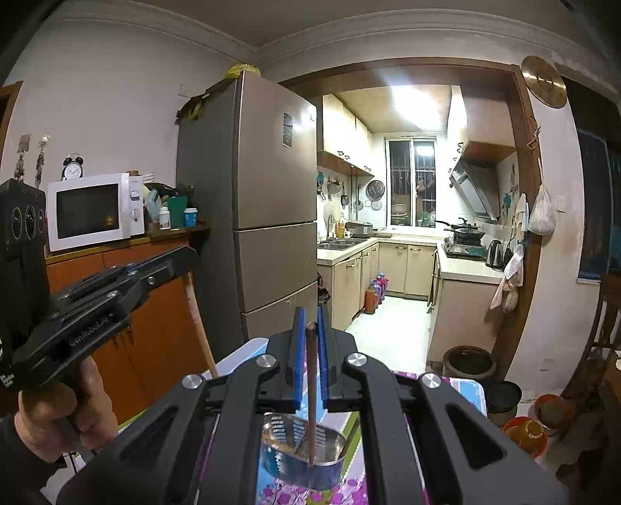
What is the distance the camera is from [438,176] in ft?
9.585

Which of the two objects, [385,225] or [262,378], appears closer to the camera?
[262,378]

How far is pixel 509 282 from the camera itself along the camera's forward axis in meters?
1.013

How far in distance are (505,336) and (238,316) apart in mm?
1608

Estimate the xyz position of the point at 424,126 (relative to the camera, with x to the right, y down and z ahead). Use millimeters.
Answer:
(1498, -1738, 2559)

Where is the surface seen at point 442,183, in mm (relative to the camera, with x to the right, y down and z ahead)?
(1863, -1046, 2909)

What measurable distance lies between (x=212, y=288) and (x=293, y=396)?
3.627 ft

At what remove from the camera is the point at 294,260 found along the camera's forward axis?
46.71 inches

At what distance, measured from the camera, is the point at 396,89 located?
1729 millimetres

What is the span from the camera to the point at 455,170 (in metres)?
2.033

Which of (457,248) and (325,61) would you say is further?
(457,248)

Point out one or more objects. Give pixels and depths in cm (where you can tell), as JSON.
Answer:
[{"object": "steel utensil holder", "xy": [303, 455]}, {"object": "brightly lit kitchen", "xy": [408, 218], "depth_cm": 330.8}, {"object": "tall fridge", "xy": [256, 194], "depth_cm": 93.1}]

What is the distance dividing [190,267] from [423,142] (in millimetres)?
3686

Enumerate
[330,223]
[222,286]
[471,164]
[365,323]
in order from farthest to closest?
1. [330,223]
2. [365,323]
3. [471,164]
4. [222,286]

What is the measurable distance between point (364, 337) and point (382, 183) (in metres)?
2.206

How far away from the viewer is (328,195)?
9.229ft

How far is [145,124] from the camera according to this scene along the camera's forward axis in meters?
0.913

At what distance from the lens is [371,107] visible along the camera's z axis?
219.8 cm
